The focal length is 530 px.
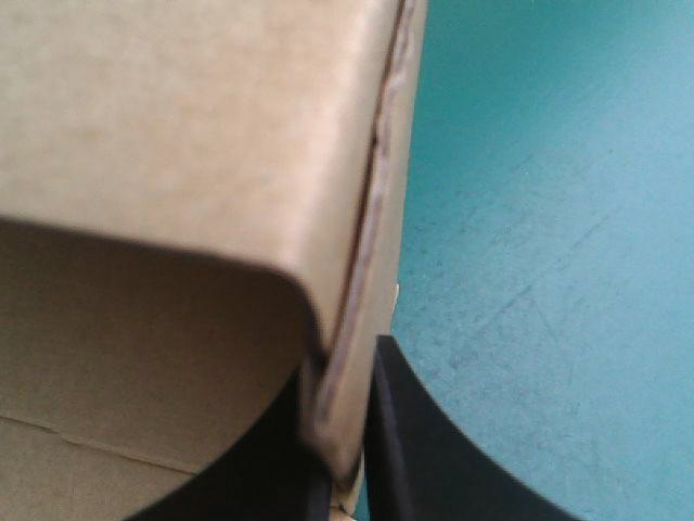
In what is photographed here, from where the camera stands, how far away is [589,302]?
0.235m

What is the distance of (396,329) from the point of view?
0.766ft

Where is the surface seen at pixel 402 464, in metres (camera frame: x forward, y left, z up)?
(0.072, -0.008, -0.031)

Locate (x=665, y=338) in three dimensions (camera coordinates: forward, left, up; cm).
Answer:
(22.8, -13.4, -4.3)

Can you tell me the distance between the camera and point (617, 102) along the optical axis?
0.922 feet

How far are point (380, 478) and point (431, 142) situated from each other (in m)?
0.217

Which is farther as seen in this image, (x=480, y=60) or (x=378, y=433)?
(x=480, y=60)

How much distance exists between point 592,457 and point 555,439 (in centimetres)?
1.5

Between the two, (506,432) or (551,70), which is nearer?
(506,432)

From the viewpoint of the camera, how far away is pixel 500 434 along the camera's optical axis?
21.4cm

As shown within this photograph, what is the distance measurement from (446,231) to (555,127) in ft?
0.274

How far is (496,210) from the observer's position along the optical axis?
25.7 cm

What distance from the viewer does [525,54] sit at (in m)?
0.298

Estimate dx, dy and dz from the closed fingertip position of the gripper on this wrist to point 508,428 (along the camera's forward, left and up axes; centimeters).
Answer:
(9.2, -6.3, -4.5)

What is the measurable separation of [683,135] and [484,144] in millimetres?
99

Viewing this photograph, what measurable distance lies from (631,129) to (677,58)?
58 millimetres

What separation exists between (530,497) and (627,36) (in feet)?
1.004

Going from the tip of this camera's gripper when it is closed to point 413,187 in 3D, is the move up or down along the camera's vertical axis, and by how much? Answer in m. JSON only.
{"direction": "up", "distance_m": 0.056}

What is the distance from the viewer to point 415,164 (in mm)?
270

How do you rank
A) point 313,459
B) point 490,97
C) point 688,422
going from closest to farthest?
point 313,459 → point 688,422 → point 490,97

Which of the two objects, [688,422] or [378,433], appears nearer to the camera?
[378,433]

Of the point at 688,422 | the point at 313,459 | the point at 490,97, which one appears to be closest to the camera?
the point at 313,459

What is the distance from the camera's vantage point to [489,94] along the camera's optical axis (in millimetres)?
287

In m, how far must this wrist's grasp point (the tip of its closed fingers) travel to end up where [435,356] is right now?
0.113

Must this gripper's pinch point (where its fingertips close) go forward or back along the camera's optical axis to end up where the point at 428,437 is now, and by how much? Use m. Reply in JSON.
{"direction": "back", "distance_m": 0.043}

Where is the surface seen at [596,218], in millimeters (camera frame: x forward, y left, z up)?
(253, -118, 8)

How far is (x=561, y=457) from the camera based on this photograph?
8.23 inches
